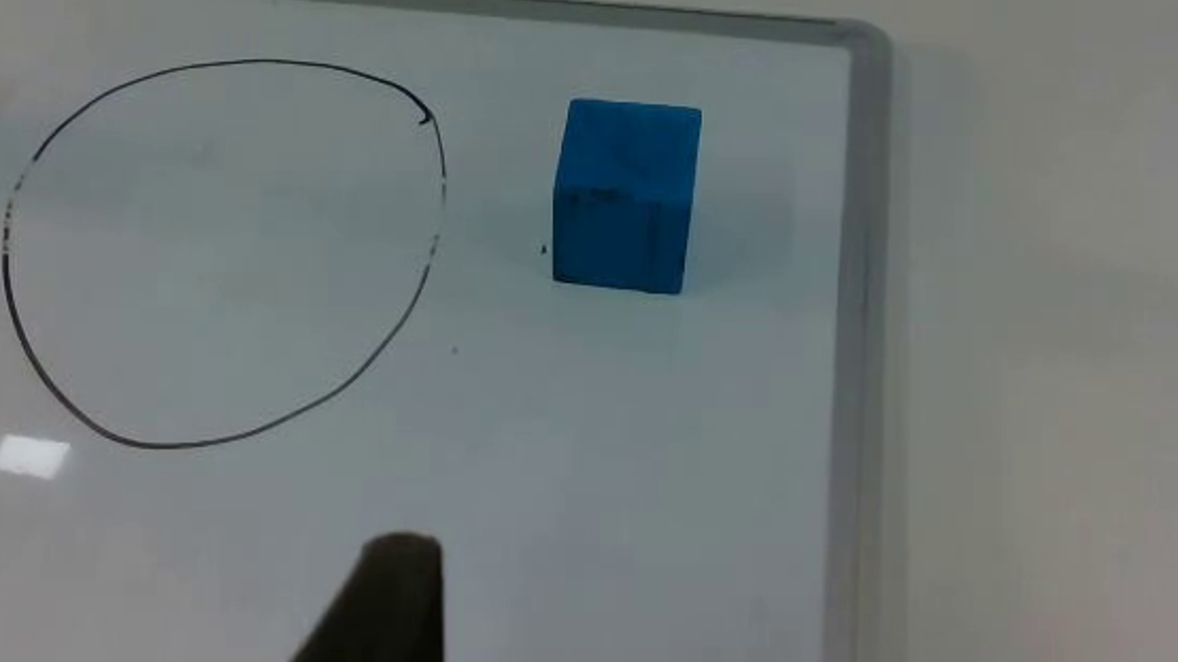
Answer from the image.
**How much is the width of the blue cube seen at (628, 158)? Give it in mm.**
Close to 46 mm.

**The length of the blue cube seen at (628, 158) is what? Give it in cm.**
Estimated 6.7 cm.

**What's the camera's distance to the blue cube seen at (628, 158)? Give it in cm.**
Estimated at 45.1 cm.

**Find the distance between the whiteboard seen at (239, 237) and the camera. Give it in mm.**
About 510 mm from the camera.

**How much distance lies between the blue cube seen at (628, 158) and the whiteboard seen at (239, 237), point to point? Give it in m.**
I get 0.160 m.

